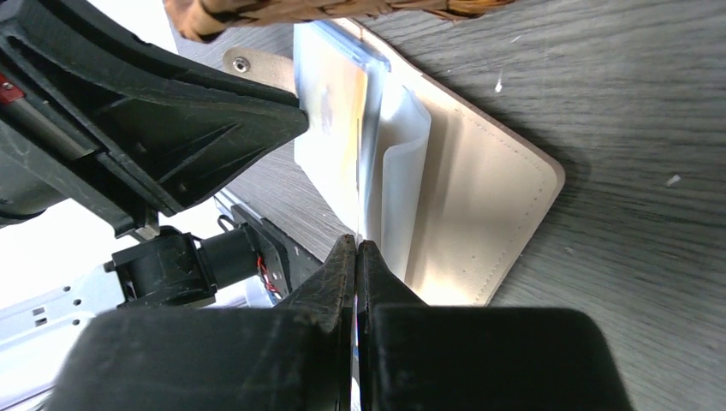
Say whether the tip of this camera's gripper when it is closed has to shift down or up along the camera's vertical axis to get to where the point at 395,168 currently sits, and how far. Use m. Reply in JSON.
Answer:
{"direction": "up", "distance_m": 0.031}

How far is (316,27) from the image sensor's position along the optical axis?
0.554ft

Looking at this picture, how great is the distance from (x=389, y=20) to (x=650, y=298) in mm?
121

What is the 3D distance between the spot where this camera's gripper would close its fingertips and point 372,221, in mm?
17

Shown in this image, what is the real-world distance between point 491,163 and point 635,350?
2.56 inches

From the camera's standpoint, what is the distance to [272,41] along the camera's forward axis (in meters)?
0.24

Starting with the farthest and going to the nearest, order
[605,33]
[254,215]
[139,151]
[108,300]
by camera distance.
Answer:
[254,215]
[108,300]
[139,151]
[605,33]

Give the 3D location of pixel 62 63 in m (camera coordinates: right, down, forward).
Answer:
(-0.100, -0.047, 0.121)

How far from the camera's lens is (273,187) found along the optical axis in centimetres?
34.5

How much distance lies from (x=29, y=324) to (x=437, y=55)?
417 mm

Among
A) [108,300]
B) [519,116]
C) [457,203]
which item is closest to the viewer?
[519,116]

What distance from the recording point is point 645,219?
8.6cm

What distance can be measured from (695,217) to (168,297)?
40.9 centimetres

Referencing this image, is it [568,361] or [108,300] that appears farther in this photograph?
[108,300]

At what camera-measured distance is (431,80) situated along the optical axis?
0.418ft

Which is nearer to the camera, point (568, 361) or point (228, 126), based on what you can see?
point (568, 361)

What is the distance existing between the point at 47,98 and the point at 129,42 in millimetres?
47

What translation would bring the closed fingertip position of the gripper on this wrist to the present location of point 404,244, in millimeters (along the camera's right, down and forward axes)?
(20, -1, 6)

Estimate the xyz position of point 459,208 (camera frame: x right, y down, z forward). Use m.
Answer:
(0.035, 0.001, 0.140)

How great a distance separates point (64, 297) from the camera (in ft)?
1.14

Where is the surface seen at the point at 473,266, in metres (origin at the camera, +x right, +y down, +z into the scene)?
(0.042, 0.023, 0.143)

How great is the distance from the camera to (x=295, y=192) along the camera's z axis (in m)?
0.29

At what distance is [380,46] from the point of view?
14.4 centimetres

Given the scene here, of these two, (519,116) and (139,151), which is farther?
(139,151)

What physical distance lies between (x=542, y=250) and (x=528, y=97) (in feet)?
0.15

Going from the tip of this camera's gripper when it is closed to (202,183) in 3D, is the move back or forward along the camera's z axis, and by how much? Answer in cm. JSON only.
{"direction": "forward", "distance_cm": 4.3}

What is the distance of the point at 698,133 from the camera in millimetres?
73
